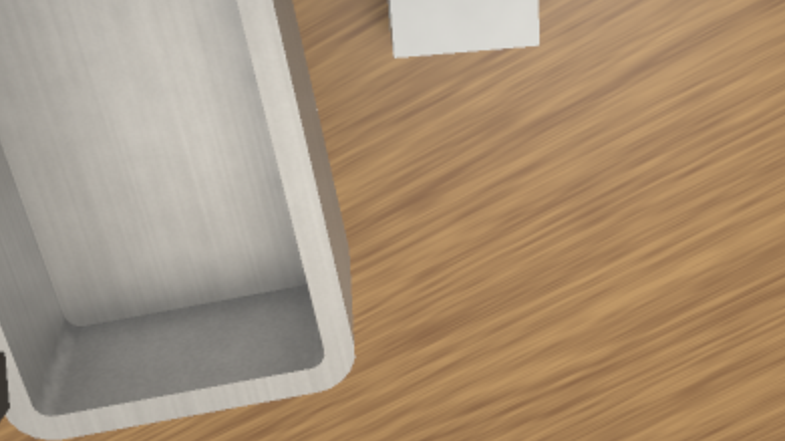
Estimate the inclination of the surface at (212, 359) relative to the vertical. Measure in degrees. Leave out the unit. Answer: 0
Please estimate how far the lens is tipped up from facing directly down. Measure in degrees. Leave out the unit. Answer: 30
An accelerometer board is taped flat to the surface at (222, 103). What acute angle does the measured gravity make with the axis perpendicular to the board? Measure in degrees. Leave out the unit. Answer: 0
